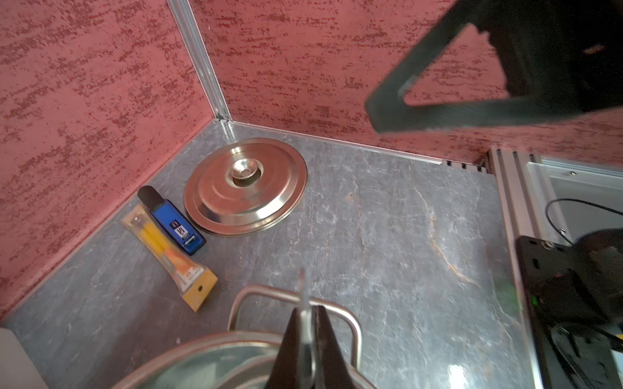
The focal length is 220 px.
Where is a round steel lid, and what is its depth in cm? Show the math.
Pixel: (245, 187)
Edge pixels: (184, 203), (306, 170)
Apparent span = sqrt((306 - 184)**2 + (203 - 170)**2) = 126 px
True span ~ 26.1 cm
Depth = focal length * true span / apparent span = 220 * 26.1 / 126 = 45.6 cm
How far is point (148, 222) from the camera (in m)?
0.41
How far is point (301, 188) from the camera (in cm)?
45.0
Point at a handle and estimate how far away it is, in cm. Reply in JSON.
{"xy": [282, 295], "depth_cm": 16.3}
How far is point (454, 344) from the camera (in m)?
0.28
